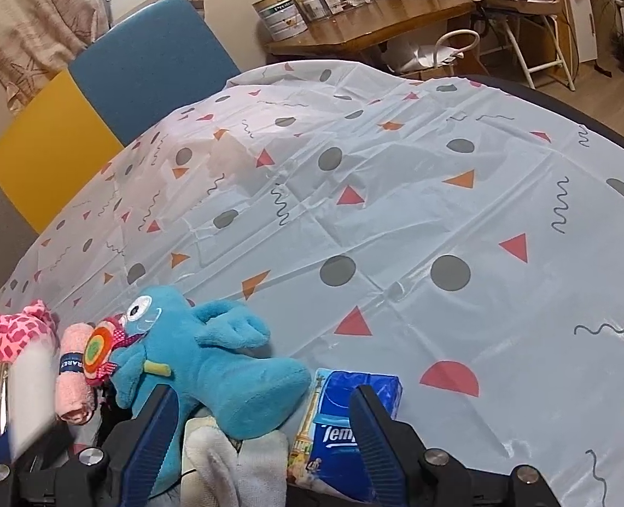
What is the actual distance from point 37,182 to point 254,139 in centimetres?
75.2

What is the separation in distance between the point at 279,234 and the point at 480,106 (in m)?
0.304

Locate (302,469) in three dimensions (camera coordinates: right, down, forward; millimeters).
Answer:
(-2, 117, 156)

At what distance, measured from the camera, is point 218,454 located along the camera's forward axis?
0.163 metres

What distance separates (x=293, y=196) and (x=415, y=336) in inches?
8.15

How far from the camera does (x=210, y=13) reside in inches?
36.41

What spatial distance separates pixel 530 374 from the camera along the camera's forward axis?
6.55 inches

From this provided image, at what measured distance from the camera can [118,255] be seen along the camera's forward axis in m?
0.445

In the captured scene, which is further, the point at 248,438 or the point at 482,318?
the point at 482,318

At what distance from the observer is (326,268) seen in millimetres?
285

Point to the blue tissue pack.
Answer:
(344, 435)

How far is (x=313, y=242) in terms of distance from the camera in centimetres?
31.0

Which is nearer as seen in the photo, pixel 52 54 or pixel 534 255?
pixel 534 255

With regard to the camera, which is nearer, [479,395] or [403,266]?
[479,395]

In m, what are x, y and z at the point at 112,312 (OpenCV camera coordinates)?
(-0.248, 0.068, 0.362)

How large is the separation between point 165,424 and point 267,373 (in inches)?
3.95

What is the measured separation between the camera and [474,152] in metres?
0.312

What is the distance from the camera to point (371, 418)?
0.078 metres
